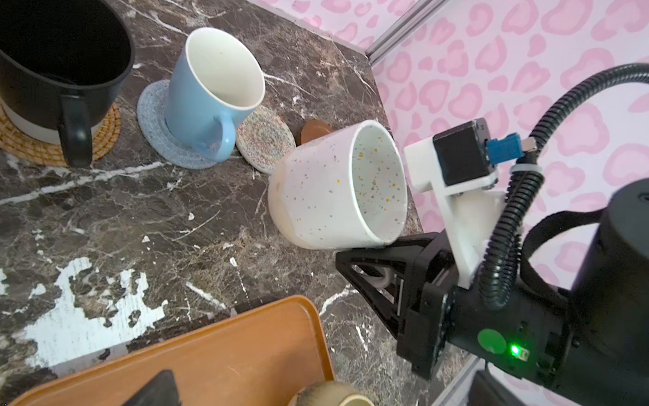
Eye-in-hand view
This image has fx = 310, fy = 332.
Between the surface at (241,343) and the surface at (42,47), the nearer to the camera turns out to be the surface at (42,47).
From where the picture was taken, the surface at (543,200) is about 608 millimeters away.
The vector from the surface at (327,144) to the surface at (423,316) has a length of 126 millimeters.
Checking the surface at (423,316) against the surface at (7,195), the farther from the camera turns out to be the surface at (7,195).
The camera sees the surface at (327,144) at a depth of 226 millimeters.
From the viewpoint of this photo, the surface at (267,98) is 486 millimeters away.
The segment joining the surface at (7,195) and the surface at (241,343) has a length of 241 millimeters.
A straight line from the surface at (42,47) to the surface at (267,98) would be 273 millimeters long.
